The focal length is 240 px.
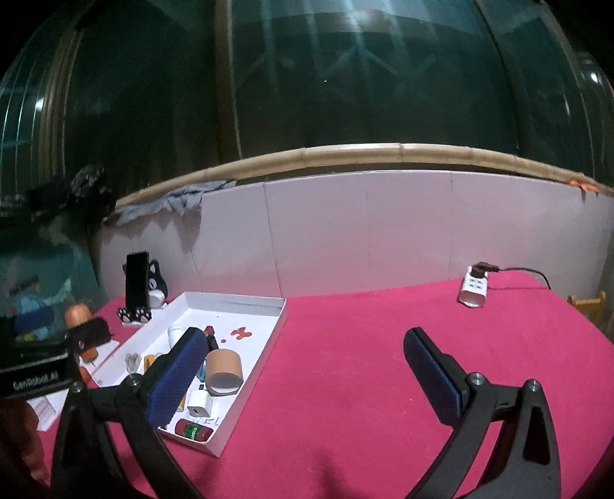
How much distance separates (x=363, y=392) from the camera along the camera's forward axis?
0.258 metres

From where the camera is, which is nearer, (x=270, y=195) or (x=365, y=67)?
(x=270, y=195)

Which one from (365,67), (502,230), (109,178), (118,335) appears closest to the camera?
(118,335)

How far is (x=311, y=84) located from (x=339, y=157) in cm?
31.3

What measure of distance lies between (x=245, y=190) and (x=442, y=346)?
1.482 feet

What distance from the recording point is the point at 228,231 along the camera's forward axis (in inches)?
18.80

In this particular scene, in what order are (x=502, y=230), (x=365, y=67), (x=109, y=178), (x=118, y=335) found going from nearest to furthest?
(x=118, y=335) < (x=502, y=230) < (x=365, y=67) < (x=109, y=178)

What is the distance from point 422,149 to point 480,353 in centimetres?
41.3

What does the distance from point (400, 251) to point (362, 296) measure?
0.403ft

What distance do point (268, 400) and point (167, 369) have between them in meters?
0.242

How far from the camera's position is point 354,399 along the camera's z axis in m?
0.251

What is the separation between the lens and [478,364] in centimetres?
24.3

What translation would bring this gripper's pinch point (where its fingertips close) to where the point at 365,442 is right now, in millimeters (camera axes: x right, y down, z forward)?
(64, 160, 61)

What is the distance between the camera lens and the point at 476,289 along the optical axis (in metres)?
0.363

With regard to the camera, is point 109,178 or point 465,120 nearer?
point 465,120

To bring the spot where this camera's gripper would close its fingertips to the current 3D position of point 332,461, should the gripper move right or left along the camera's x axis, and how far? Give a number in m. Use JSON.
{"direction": "right", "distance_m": 0.027}

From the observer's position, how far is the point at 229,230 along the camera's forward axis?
0.477m

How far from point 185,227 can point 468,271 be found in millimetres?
642

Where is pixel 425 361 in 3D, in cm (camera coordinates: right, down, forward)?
(4.9, 4.1, 7.9)

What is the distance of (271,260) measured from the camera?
492 millimetres

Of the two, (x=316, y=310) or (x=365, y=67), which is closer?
(x=316, y=310)

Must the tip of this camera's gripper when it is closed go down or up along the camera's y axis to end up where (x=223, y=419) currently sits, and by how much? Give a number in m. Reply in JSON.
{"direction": "down", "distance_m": 0.138}

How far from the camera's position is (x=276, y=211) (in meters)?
0.457

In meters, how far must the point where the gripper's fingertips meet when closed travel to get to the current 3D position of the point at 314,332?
0.278

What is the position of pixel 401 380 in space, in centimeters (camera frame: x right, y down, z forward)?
(12.8, 16.1, 26.2)

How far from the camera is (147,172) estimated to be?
1.984ft

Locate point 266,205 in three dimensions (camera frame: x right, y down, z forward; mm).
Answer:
(-75, -106, 454)
